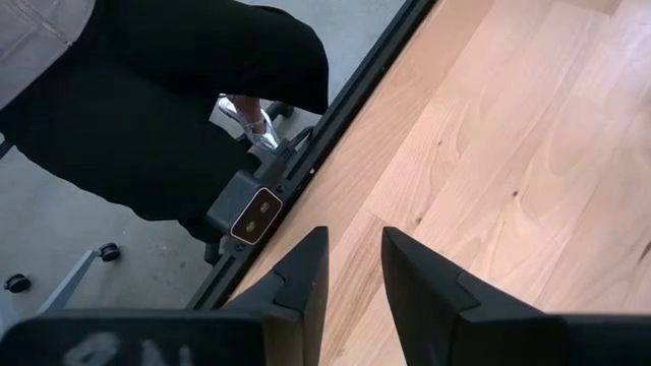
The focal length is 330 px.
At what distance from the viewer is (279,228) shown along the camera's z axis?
0.280m

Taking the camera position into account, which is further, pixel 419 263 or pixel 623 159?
pixel 623 159

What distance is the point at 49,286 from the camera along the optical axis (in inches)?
44.53

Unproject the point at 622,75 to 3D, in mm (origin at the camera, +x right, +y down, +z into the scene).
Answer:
(239, -86, 260)

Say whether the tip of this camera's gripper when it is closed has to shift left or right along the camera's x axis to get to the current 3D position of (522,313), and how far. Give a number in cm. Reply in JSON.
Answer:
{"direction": "right", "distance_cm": 2.2}

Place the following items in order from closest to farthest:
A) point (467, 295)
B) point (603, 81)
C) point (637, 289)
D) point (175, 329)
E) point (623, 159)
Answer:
point (175, 329) → point (467, 295) → point (637, 289) → point (623, 159) → point (603, 81)

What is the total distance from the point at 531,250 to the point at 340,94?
20.1 cm

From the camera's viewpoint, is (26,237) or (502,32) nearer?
(502,32)

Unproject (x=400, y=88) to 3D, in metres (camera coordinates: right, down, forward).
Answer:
(0.069, -0.086, 0.297)

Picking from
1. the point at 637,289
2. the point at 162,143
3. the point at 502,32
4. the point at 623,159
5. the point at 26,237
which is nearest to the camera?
the point at 637,289

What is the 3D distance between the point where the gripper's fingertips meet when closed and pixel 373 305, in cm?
15.7

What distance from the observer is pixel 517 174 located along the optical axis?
0.253 m

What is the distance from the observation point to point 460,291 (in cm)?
6.1

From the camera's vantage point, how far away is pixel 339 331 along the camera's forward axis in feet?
0.801

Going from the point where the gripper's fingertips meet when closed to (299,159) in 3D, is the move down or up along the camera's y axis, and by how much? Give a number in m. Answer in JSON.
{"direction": "up", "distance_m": 0.040}

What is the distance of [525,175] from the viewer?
25.1 centimetres

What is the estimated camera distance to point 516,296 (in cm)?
22.8

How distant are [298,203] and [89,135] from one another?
320 mm

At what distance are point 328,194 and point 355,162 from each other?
37 millimetres

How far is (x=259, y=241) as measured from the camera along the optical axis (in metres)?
0.275

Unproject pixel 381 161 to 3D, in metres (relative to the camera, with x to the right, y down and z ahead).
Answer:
(0.049, -0.019, 0.279)

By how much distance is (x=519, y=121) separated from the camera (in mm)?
265

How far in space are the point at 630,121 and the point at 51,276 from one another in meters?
1.545

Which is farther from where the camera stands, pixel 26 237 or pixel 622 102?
pixel 26 237

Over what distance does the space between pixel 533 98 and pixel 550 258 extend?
13.1 centimetres

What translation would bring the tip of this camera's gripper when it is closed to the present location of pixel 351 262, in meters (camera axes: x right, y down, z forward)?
(0.011, 0.045, 0.149)
